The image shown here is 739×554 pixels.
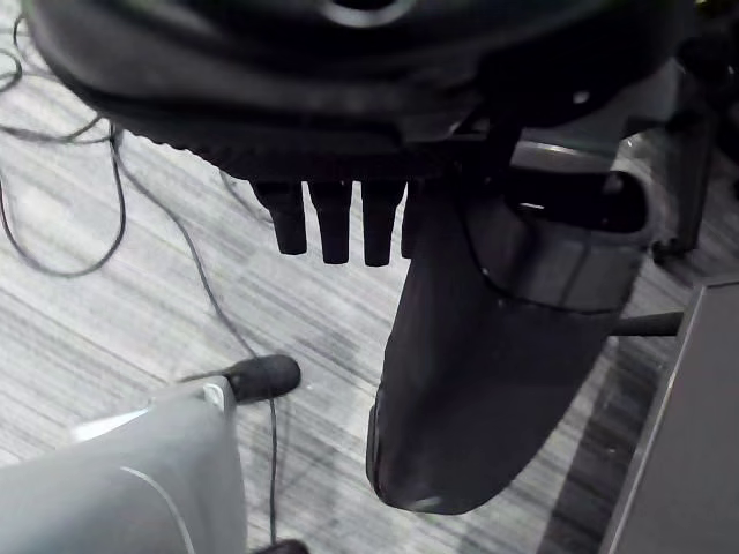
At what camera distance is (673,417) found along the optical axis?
42.8 centimetres

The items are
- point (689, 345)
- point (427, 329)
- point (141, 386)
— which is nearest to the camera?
point (427, 329)

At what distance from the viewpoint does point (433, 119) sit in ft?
0.16

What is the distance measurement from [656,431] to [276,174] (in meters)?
0.55

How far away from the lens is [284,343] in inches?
23.13

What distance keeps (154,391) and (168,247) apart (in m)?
0.23

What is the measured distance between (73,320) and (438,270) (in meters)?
0.69

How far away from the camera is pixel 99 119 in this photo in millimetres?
574

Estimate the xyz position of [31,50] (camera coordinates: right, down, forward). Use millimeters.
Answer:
(-592, -401, 563)

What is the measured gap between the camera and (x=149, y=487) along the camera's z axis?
0.623ft

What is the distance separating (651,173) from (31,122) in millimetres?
1209

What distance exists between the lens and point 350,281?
2.041 feet

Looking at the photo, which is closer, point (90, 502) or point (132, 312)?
point (90, 502)

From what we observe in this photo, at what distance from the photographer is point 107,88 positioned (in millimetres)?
45

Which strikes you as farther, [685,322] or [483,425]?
[685,322]

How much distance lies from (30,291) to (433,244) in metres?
0.73

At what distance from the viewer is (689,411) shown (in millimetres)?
414

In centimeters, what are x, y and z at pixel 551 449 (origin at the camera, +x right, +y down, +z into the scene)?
(30.9, 29.9, 65.9)

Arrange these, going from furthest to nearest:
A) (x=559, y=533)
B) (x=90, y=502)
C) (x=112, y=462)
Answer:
(x=559, y=533) → (x=112, y=462) → (x=90, y=502)

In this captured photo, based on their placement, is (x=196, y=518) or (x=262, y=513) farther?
(x=262, y=513)

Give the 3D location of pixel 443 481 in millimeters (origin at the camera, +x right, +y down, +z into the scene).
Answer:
(13, 43, 79)

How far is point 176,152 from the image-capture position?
1.946 ft

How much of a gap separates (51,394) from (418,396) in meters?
0.70
